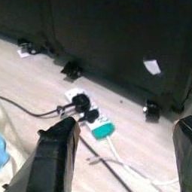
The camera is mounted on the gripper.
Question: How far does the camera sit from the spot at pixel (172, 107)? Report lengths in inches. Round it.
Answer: about 32in

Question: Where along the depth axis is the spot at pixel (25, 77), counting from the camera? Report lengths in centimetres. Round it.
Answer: about 100cm

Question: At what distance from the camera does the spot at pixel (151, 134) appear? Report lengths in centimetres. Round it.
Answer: about 85cm

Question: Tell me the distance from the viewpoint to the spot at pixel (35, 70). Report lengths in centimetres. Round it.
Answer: about 103cm

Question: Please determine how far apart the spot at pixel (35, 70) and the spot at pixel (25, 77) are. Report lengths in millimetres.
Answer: about 46mm

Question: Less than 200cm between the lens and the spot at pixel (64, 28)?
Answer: yes

